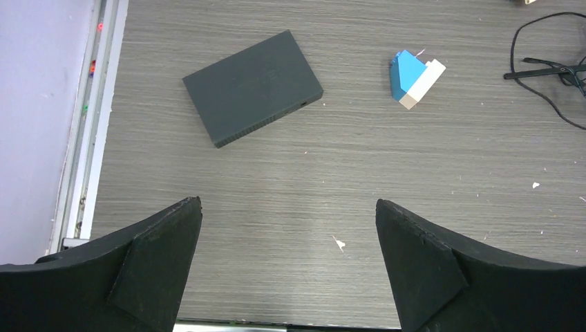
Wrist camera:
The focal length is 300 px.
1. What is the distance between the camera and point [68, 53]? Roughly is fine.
approx. 17 inches
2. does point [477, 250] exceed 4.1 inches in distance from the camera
nope
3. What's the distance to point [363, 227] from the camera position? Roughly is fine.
approx. 15 inches
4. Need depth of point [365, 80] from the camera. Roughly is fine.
approx. 17 inches
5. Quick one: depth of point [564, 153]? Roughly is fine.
approx. 16 inches
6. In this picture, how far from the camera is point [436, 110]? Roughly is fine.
approx. 16 inches
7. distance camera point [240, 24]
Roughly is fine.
approx. 17 inches
